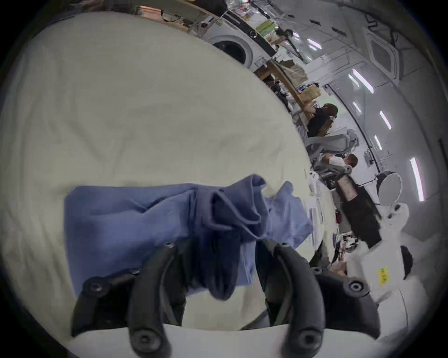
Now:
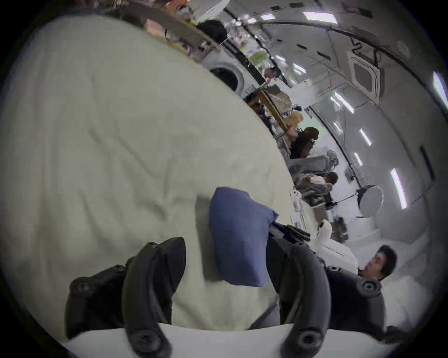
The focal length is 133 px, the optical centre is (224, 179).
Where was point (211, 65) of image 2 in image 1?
[214, 39]
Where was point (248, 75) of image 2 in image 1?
[256, 46]
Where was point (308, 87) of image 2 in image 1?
[324, 63]
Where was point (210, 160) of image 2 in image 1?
[187, 133]
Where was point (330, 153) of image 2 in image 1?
[351, 132]
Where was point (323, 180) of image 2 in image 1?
[343, 162]
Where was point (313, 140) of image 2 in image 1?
[333, 118]
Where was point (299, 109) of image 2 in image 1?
[317, 85]
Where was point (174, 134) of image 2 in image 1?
[138, 107]
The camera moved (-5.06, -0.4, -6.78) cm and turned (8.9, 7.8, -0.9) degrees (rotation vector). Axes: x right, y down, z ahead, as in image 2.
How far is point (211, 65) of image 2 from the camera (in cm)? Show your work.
In image 1: (214, 39)
Lens distortion: too large to triangulate
Estimated depth ≈ 86.5 cm
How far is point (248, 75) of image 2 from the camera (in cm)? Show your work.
In image 1: (256, 46)
Lens distortion: too large to triangulate
Estimated depth ≈ 96.7 cm
